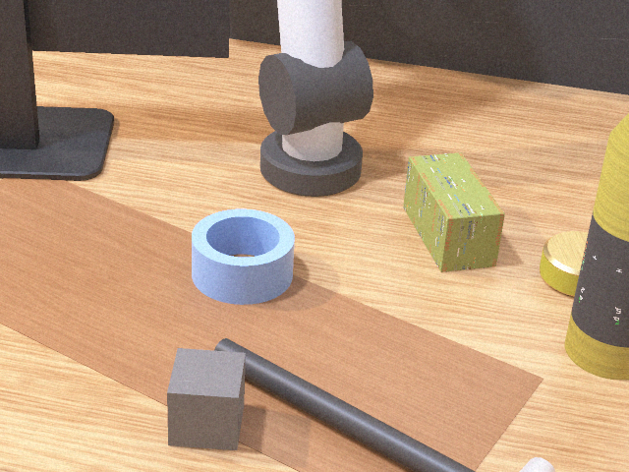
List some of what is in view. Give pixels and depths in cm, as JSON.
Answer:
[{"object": "block", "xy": [205, 399], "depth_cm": 98.7}]

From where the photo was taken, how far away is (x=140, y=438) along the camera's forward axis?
3.364 ft

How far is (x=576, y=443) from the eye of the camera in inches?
41.26

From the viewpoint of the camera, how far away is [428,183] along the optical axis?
1282mm

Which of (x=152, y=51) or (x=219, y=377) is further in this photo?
(x=152, y=51)

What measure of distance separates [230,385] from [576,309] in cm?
35.2

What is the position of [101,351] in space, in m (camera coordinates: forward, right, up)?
(1.120, -0.203, -0.110)

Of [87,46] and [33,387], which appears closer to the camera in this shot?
[33,387]

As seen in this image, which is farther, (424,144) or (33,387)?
(424,144)

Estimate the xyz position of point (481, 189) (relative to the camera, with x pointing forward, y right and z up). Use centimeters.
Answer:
(127.7, 18.1, 5.1)

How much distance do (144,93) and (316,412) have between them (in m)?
0.678

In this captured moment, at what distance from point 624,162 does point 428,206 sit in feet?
0.998

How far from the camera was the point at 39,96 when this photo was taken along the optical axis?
1554mm

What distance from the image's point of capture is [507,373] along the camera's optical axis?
1.124 metres

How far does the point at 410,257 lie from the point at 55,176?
428mm

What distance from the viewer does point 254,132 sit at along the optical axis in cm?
150.3

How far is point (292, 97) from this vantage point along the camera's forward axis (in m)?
1.308

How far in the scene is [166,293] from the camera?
1203mm
